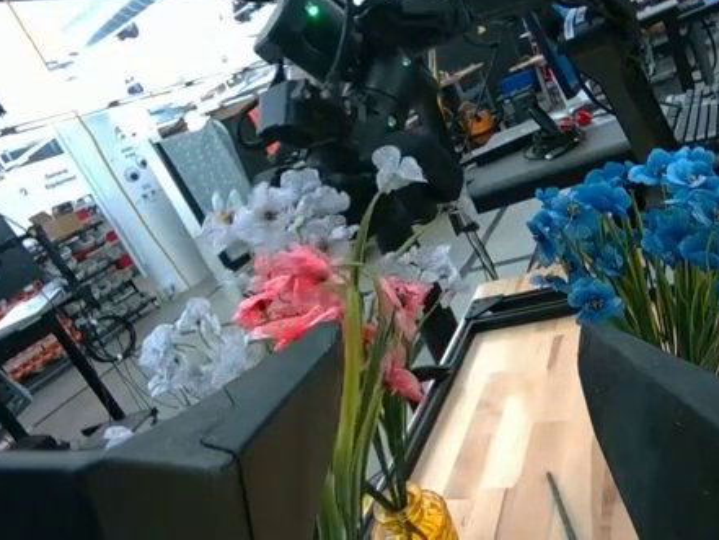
<question>The yellow vase: how far in front of the fingers, along the direction the hand points?
A: 0.101 m B: 0.255 m C: 0.160 m D: 0.406 m</question>
<answer>B</answer>
<question>How do I reposition the tool tip sideways and up or down so it's aimed at the yellow vase?
A: left: 0.000 m, then up: 0.316 m B: left: 0.000 m, then down: 0.316 m</question>
<answer>B</answer>
